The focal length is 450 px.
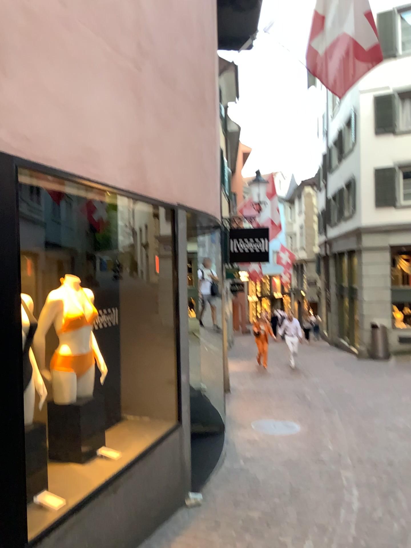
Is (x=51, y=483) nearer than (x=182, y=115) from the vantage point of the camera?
Yes

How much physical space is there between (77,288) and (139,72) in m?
1.60

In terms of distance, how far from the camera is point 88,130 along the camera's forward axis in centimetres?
264

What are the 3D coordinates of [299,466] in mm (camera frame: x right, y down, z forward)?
(946, 1976, 4520)

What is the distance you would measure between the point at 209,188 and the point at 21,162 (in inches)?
99.5

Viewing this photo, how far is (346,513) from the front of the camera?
349cm

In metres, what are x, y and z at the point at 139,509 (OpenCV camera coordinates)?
(-0.45, 1.65, 3.11)

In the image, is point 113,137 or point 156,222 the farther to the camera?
point 156,222

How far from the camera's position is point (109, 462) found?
2.88 meters

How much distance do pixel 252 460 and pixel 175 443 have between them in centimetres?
135

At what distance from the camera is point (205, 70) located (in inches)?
178

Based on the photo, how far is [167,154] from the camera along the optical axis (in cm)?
369

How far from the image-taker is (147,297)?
3.81 meters

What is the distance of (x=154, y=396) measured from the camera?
12.5ft

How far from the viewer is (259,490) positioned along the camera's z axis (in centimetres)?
393

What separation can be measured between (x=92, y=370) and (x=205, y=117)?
2.69 metres

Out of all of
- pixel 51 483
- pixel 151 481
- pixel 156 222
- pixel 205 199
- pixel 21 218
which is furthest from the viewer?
pixel 205 199

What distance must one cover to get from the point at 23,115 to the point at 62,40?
584 mm

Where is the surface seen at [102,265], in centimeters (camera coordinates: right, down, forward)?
(-86, -2, 384)

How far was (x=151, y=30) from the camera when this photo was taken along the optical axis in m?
3.48

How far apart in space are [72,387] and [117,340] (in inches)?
33.8

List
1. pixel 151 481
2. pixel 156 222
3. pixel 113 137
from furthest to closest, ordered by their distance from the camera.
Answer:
1. pixel 156 222
2. pixel 151 481
3. pixel 113 137

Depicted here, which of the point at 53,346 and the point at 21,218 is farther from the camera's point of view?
the point at 53,346
